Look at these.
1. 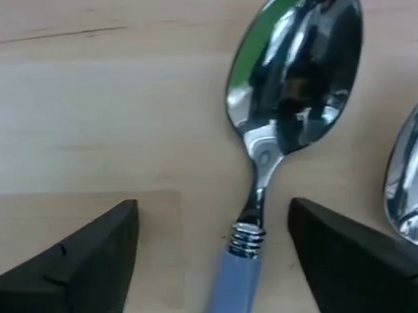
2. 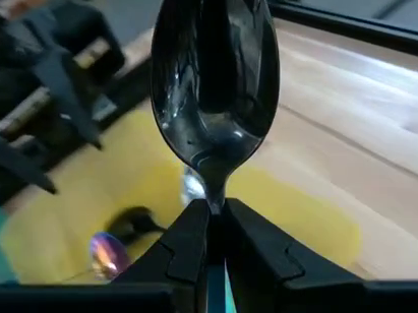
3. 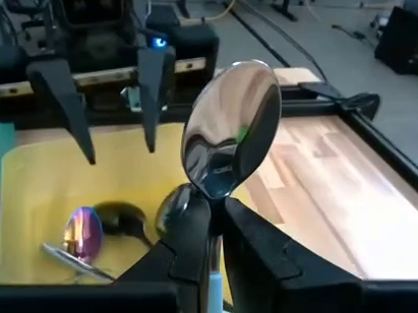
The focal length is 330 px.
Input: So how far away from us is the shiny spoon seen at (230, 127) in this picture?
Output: ~10.6 cm
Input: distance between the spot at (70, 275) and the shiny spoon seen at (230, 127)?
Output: ~23.4 cm
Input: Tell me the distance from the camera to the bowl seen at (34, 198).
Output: ~32.9 cm
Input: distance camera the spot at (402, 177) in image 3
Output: ~43.8 cm
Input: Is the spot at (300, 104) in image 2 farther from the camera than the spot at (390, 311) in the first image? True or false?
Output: True
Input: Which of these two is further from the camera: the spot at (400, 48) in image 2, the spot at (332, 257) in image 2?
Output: The spot at (400, 48) in image 2
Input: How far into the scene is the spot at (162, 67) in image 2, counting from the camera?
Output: ~10.2 cm
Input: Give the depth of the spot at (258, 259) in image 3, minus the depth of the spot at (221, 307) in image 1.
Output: -4.4 cm
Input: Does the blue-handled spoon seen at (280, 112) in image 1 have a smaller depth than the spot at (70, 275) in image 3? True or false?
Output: True
